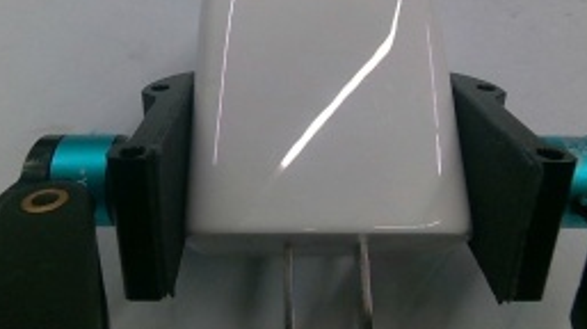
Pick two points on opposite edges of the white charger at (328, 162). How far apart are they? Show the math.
Actual span ≈ 4.4 cm
Endpoints: (193, 162), (460, 162)
Span in pixels = 460 - 193 = 267 px
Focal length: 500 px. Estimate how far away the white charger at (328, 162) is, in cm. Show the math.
Distance = focal length · actual span / span in pixels = 500 · 4.4 / 267 = 8.2 cm
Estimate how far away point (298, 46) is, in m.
0.088
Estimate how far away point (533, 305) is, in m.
0.098
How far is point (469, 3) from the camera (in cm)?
12.6
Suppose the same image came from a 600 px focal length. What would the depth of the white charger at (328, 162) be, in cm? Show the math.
Distance = focal length · actual span / span in pixels = 600 · 4.4 / 267 = 9.9 cm
